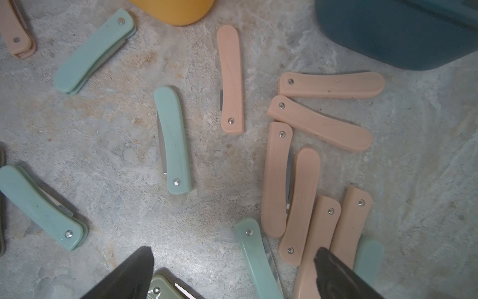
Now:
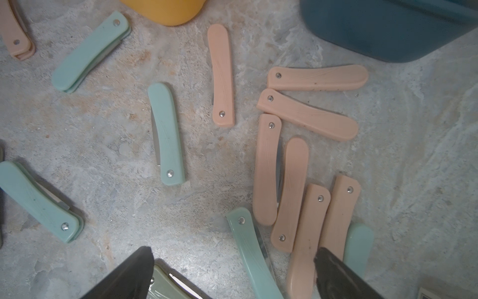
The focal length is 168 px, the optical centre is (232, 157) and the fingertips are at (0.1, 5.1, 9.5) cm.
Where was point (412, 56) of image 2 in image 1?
[429, 64]
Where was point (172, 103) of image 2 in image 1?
[179, 108]
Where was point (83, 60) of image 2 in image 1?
[87, 60]
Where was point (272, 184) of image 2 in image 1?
[281, 195]
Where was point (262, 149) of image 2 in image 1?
[272, 159]
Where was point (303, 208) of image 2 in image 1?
[313, 221]
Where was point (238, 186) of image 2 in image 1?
[246, 196]
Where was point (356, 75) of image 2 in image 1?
[371, 83]
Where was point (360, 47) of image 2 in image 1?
[376, 53]
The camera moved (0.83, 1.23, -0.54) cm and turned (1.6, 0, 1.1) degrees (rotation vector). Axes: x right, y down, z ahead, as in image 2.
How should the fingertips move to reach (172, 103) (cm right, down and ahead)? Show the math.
In image 1: (179, 108)
Lens distortion: small
Without the rotation = (179, 108) rotated by (-1.6, 0, -1.1) degrees = (179, 114)
Disparity in y = 114 − 103 = 11 px
Pixels from centre = 114 − 157 = -43 px
Depth = (focal length × move down − pixels from centre × move ahead) / disparity = (168 × 1.23 − (-43) × (-0.54)) / 11 = (206.64 − 23.22) / 11 = 183.42 / 11 = 16.7 cm
Right of the camera ≈ -6.0 cm
Down from the camera ≈ -5.0 cm
Offset = (right, down, depth) − fingertips = (-6.0, -5.0, 16.7) − (0.1, 5.1, 9.5) = (-6.1, -10.1, 7.2) cm
Would closing now pinch that exact spot? no
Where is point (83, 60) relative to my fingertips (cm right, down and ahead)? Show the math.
In image 1: (87, 60)
Lens distortion: small, but non-square pixels can throw off triangulation
Depth ≈ 17.7 cm
Right of the camera ≈ -15.7 cm
Down from the camera ≈ -9.6 cm
Offset = (right, down, depth) − fingertips = (-15.7, -9.6, 17.7) − (0.1, 5.1, 9.5) = (-15.8, -14.7, 8.2) cm
Would closing now pinch that exact spot? no
